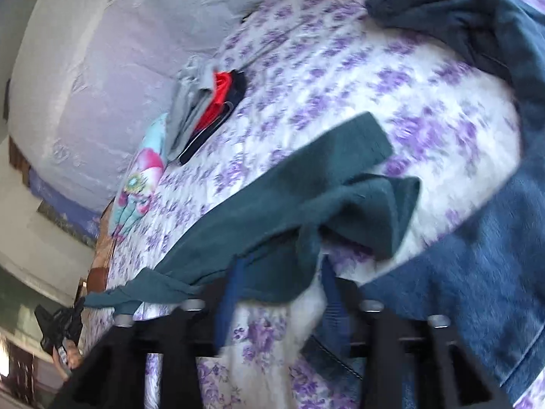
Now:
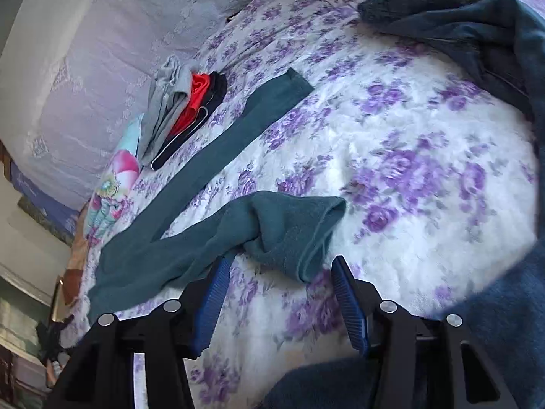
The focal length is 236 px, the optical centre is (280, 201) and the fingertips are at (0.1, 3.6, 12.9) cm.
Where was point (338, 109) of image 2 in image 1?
[355, 92]
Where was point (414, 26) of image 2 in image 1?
[414, 19]
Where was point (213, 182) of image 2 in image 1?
[244, 164]
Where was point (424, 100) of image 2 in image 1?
[426, 79]
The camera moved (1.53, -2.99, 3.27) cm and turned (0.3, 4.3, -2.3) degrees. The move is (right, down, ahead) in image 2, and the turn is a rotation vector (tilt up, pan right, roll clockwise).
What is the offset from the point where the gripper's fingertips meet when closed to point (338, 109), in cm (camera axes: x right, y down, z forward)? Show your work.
In image 1: (355, 92)
Lens distortion: too large to triangulate
Estimated depth ~ 20.6 cm
Right of the camera ~ 5.5 cm
Down from the camera ~ -8.6 cm
From the fingertips = (right, down, depth) - fingertips = (5.5, -8.6, 20.6) - (0.1, 3.6, 12.9) = (5.4, -12.2, 7.7) cm
Is that point where the fingertips would close? no
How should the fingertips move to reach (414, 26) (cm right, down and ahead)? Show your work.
In image 1: (414, 19)
Lens distortion: too large to triangulate
Estimated depth ~ 16.4 cm
Right of the camera ~ 13.9 cm
Down from the camera ~ -18.1 cm
From the fingertips = (right, down, depth) - fingertips = (13.9, -18.1, 16.4) - (0.1, 3.6, 12.9) = (13.8, -21.7, 3.5) cm
Is that point where the fingertips would close? no
